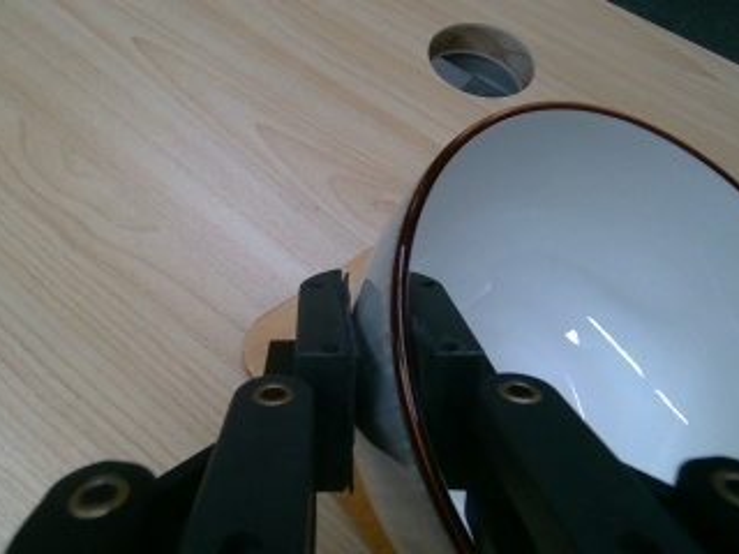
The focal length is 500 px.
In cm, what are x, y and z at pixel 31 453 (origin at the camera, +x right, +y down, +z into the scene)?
(-9.7, 5.1, 13.5)

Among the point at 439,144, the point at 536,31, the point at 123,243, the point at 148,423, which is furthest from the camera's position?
the point at 536,31

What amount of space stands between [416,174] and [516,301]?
2.65 inches

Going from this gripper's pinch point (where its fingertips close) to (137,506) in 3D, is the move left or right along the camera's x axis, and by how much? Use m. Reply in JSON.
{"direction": "left", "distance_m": 0.024}

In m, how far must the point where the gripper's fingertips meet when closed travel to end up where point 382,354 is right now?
0.033

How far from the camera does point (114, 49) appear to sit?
0.682 ft

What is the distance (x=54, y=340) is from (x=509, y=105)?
0.663 ft

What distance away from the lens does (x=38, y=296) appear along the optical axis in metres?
0.155

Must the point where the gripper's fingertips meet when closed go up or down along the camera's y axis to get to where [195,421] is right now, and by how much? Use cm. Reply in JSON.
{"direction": "down", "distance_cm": 3.7}

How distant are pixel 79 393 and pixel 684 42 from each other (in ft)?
1.027

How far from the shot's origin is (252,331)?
6.28 inches

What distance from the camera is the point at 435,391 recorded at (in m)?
0.075

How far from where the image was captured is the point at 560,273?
6.29 inches

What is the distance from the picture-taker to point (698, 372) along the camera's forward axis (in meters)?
0.149

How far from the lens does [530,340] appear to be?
16.7 cm

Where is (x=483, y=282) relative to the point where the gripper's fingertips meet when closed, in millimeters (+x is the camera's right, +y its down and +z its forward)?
(36, -5, 46)

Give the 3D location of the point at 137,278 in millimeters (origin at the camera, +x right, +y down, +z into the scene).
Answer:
(-79, 0, 164)

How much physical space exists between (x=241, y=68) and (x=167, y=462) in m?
0.162

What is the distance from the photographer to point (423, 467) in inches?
2.73

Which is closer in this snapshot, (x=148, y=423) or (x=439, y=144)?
(x=148, y=423)

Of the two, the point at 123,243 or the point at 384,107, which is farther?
the point at 384,107

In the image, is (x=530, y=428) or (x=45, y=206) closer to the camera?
(x=530, y=428)

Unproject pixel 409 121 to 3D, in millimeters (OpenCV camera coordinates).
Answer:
(17, -66, 213)

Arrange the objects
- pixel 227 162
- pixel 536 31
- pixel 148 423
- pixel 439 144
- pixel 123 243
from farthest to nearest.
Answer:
1. pixel 536 31
2. pixel 439 144
3. pixel 227 162
4. pixel 123 243
5. pixel 148 423

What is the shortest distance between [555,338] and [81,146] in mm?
185

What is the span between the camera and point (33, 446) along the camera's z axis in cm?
13.6
